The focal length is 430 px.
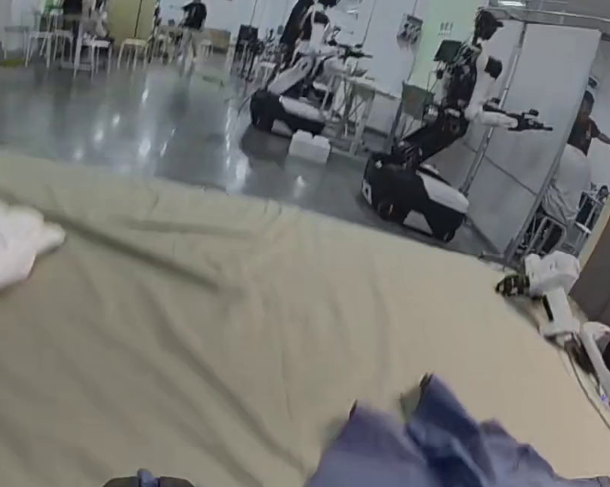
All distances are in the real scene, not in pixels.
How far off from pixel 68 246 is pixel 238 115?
150.65 inches

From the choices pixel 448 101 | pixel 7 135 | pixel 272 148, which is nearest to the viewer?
pixel 7 135

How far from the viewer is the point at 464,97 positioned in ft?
8.332

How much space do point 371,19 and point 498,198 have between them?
3374mm

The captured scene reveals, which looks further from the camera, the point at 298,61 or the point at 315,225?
the point at 298,61

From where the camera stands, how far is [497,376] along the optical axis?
66.8 cm

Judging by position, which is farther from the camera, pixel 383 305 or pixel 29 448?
pixel 383 305

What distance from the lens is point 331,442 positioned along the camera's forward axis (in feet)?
1.347

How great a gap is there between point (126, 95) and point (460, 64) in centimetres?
299.4

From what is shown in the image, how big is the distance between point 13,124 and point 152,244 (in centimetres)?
260.4

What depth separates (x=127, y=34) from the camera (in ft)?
17.870

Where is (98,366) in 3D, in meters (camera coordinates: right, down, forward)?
(-0.199, 0.122, 0.372)

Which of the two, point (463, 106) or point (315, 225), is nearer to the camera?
point (315, 225)

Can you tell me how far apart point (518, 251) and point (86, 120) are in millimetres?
3214

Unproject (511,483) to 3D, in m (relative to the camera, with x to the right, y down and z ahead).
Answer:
(0.279, 0.271, 0.450)

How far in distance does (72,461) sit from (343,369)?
1.125 feet

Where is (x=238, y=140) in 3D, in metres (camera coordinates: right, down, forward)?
(-0.497, -0.824, 3.352)

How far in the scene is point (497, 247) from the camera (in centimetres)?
303.0

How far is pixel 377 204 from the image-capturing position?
276.9 cm

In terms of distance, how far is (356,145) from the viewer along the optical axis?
156.10 inches

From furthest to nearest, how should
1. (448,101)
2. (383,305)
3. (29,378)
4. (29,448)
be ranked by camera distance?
1. (448,101)
2. (383,305)
3. (29,378)
4. (29,448)

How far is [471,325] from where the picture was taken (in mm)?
792

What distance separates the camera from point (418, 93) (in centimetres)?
337.7
